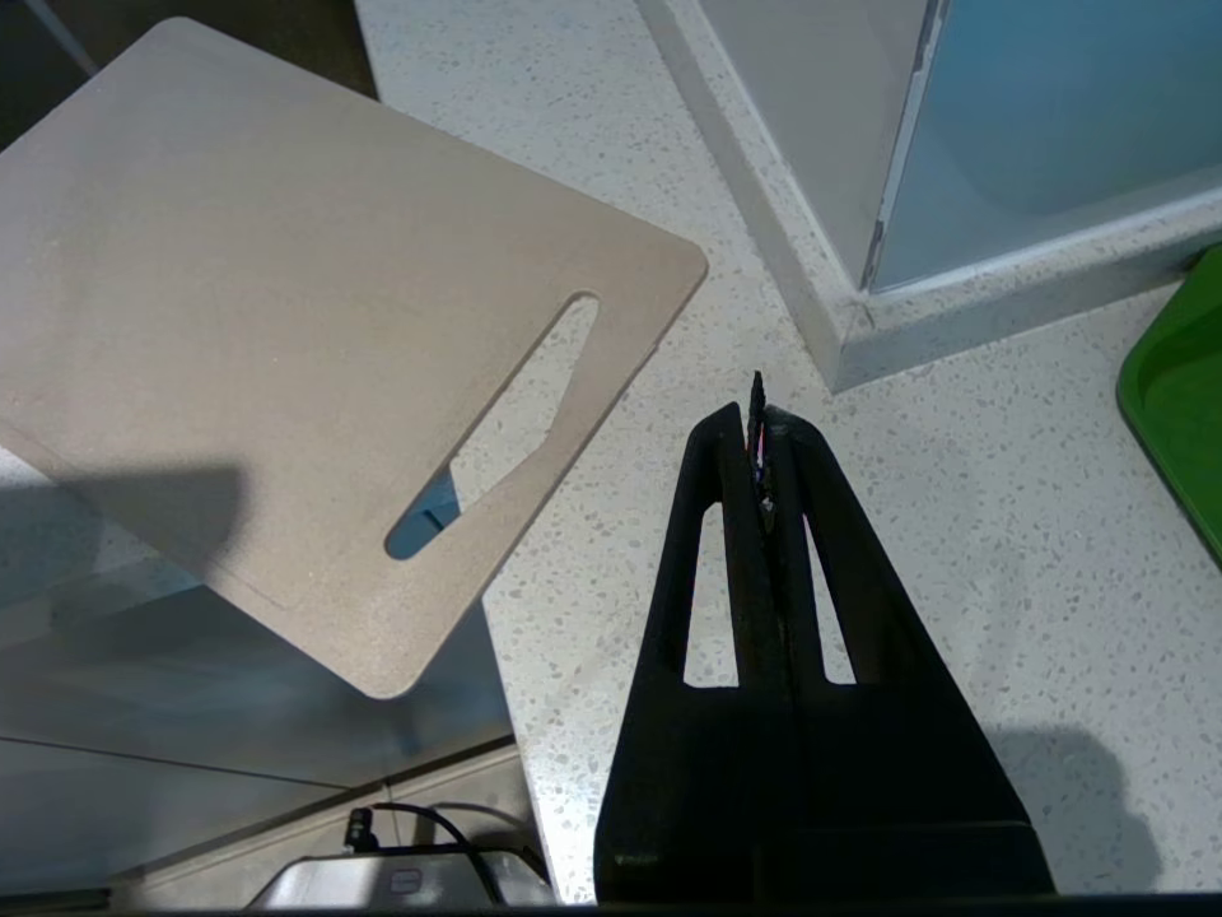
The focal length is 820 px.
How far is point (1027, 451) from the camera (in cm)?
34.5
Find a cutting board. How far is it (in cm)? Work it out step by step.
Location: (225, 301)
Opposite edges: (114, 519), (392, 112)
Apparent span = √((392 − 114)² + (519 − 112)²) = 493 px
Actual span ≈ 24.4 cm
Distance = focal length × actual span ÷ apparent span = 820 × 24.4 ÷ 493 = 40.6 cm
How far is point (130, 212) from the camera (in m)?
0.415
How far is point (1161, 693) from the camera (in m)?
0.303
